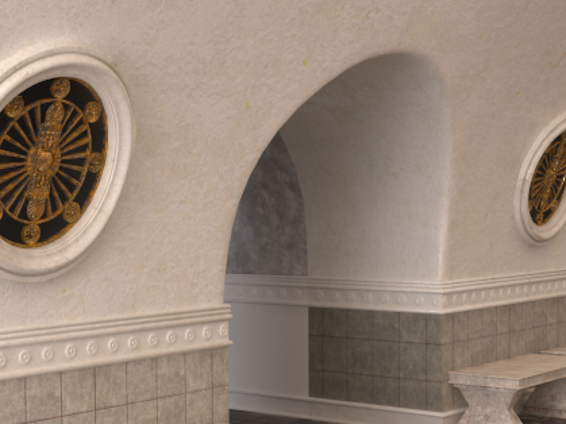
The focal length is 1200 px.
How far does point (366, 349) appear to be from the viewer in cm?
996

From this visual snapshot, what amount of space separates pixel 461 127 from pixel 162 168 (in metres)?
3.24

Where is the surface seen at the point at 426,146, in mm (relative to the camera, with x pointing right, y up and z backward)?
(1091, 499, -9329)

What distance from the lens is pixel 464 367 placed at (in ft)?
32.3

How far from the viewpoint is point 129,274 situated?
665cm

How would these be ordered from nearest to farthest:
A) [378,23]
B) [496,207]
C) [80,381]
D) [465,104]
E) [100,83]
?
[100,83], [80,381], [378,23], [465,104], [496,207]

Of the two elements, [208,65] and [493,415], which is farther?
[493,415]

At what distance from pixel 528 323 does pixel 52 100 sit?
20.2ft

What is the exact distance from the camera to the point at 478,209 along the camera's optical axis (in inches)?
390

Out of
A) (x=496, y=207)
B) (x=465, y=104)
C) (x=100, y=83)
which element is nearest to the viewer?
(x=100, y=83)

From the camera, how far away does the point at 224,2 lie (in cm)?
645

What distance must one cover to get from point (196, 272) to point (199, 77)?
3.94ft

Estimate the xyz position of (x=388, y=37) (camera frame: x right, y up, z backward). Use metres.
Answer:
(0.67, 1.12, -7.81)

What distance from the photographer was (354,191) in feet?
32.6

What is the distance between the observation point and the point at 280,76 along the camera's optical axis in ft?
23.6

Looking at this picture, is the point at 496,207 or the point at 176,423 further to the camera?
the point at 496,207

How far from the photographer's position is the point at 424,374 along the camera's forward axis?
9.64 metres

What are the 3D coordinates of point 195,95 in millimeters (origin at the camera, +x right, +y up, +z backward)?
(-493, 651, -6700)

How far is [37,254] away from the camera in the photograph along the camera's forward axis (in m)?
6.00

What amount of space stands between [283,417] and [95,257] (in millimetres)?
4332

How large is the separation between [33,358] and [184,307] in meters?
1.21

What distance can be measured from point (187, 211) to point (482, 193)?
3639 mm

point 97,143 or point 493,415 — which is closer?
point 97,143
